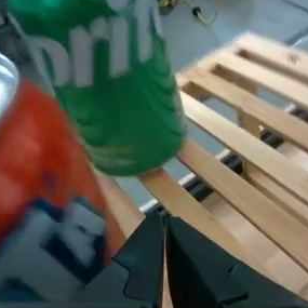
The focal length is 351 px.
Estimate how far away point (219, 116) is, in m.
0.227
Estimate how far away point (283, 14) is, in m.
2.179
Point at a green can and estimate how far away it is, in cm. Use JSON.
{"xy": [102, 69], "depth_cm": 15.2}
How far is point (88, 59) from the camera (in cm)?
14.8
